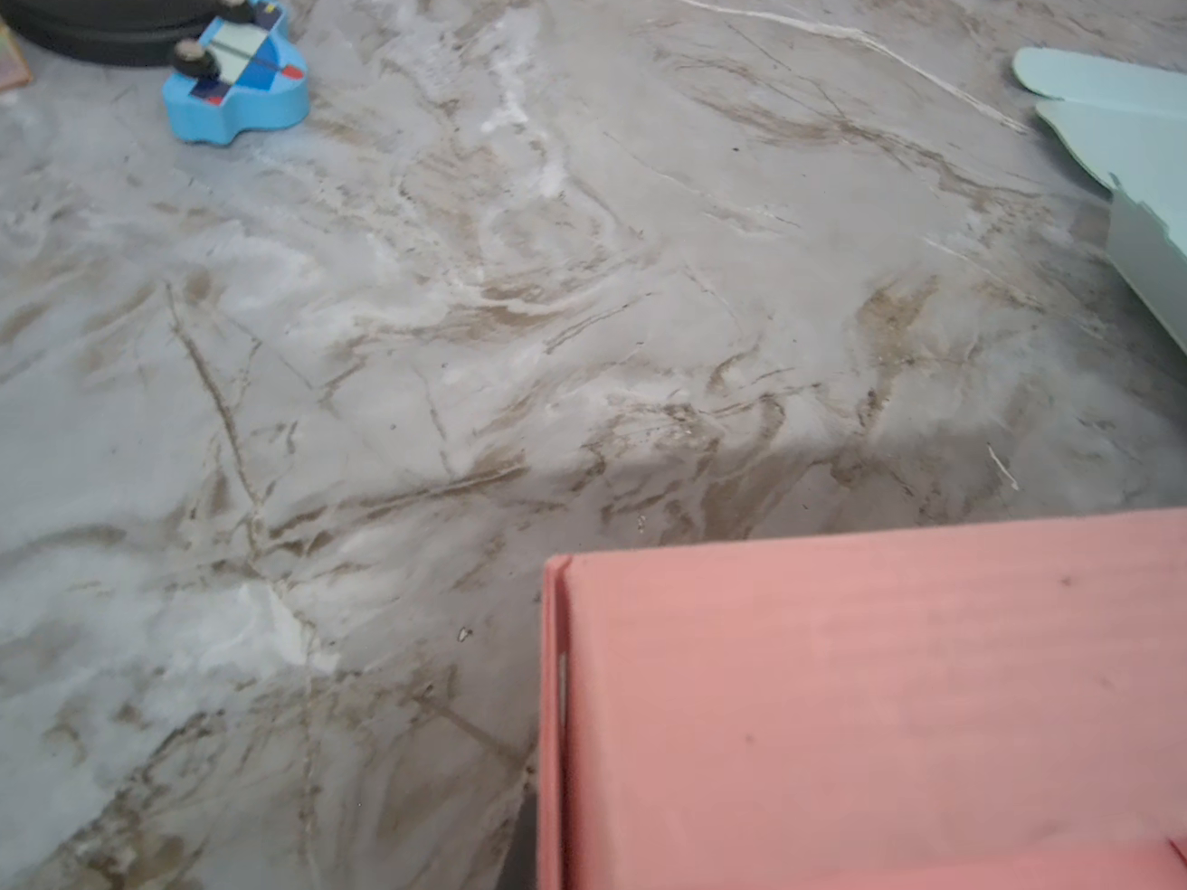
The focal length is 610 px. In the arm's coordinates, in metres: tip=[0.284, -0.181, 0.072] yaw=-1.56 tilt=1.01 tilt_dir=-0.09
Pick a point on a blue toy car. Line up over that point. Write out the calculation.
Blue toy car: at (238, 85)
Where the gripper would land: (563, 838)
Error right in the picture ≈ -0.118 m
Error up in the picture ≈ 0.242 m
Picture right, in the arm's axes = (cos(yaw), sin(yaw)) = (cos(-1.56), sin(-1.56)) = (0.011, -1.000)
Picture up, in the arm's axes = (-sin(yaw), cos(yaw)) = (1.000, 0.011)
Move = error right × picture right + error up × picture up = -0.118 × (0.011, -1.000) + 0.242 × (1.000, 0.011) = (0.241, 0.121) m
New position = tip + move = (0.284, -0.181) + (0.241, 0.121) = (0.525, -0.060) m
Distance to move = √(0.241² + 0.121²) = 0.270 m
Lined up before moving (within 0.02 m)? 0.270 ≥ 0.02, so no
